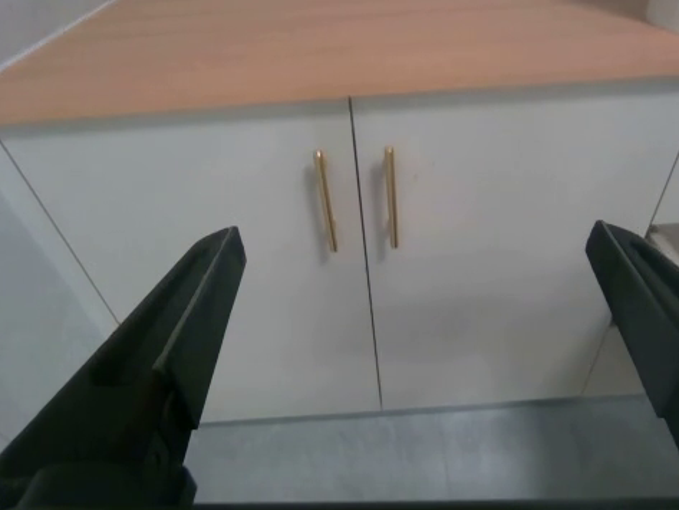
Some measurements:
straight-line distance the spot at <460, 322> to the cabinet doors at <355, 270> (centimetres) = 21.3
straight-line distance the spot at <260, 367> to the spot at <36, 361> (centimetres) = 31.6
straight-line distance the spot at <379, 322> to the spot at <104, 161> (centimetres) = 43.9
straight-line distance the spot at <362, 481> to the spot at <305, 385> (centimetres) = 25.7
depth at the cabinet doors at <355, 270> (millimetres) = 678
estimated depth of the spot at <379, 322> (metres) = 0.756
